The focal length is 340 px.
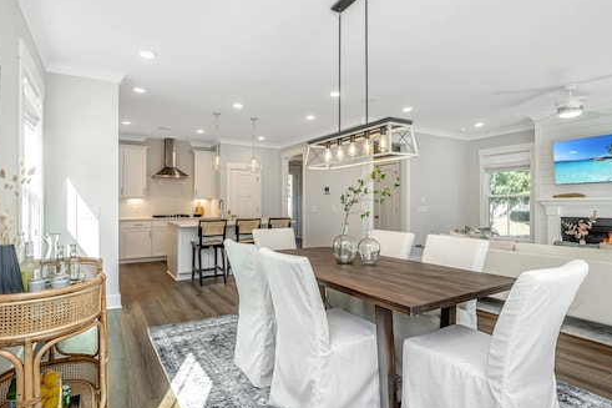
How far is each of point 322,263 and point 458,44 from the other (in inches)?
96.6

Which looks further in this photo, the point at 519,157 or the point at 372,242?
the point at 519,157

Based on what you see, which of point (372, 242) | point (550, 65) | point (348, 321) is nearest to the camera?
point (348, 321)

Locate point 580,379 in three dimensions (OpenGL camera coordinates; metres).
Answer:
(1.81, -1.18, -2.33)

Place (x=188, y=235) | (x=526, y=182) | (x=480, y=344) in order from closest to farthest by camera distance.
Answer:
(x=480, y=344), (x=188, y=235), (x=526, y=182)

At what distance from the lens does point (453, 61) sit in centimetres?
374

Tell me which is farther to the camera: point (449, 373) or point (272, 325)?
point (272, 325)

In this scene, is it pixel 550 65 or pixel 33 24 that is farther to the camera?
pixel 550 65

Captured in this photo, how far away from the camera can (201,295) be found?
14.0 ft

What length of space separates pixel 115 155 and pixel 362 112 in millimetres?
3645

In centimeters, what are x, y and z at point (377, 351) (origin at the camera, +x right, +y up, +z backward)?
(38, -80, -182)

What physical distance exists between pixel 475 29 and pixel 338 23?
3.95ft

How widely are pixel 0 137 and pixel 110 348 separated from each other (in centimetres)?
174

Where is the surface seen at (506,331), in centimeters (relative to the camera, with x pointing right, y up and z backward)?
(77, -50, -134)

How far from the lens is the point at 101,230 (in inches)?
141

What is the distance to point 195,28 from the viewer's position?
2.85 metres

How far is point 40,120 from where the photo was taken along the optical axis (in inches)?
124

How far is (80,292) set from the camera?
4.01ft

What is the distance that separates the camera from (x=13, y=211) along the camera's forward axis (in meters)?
2.15

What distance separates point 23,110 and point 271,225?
152 inches

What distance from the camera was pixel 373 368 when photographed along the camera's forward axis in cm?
179

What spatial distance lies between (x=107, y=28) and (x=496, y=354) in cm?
348

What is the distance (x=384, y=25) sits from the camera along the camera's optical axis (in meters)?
2.94
